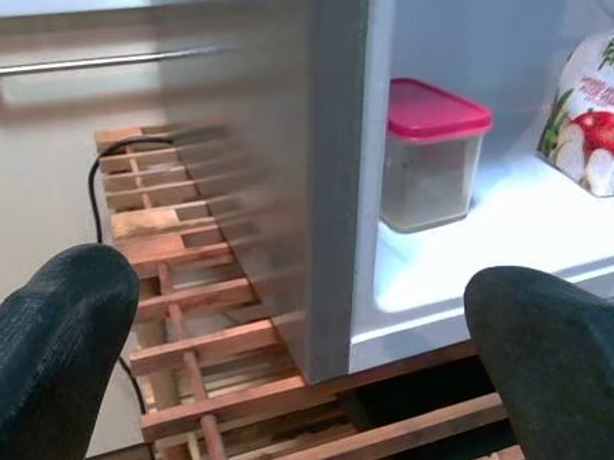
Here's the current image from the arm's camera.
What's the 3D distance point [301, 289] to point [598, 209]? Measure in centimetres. ~21.5 centimetres
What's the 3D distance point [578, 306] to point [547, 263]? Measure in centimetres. ~24.7 centimetres
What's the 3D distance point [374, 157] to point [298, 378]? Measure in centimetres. ~12.0 centimetres
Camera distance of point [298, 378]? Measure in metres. ~0.274 metres
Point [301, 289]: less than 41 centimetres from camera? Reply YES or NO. YES
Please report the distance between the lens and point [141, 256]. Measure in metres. ~0.364 metres
